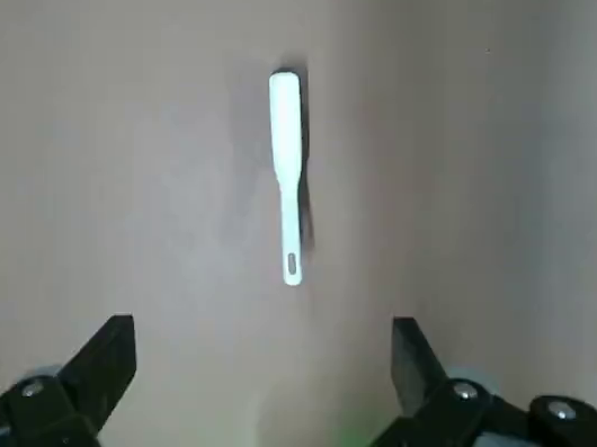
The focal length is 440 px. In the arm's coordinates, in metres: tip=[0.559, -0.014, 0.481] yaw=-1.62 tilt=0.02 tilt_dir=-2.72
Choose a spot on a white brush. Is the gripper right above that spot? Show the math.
White brush: pixel (287, 166)
Where the gripper would land: (285, 174)
Gap right in the picture ~ 0.002 m
Gap up in the picture ~ 0.011 m
Picture right, in the arm's axes = (cos(yaw), sin(yaw)) = (cos(-1.62), sin(-1.62)) = (-0.049, -0.999)
Picture up, in the arm's axes = (-sin(yaw), cos(yaw)) = (0.999, -0.049)
Move = gap right * picture right + gap up * picture up = 0.002 * (-0.049, -0.999) + 0.011 * (0.999, -0.049) = (0.011, -0.003) m
Goal = tip + move = (0.559, -0.014) + (0.011, -0.003) = (0.570, -0.017) m
Distance to move = sqrt(0.011**2 + (-0.003)**2) = 0.011 m
Lined up (within 0.02 m)? 0.011 < 0.02, so yes
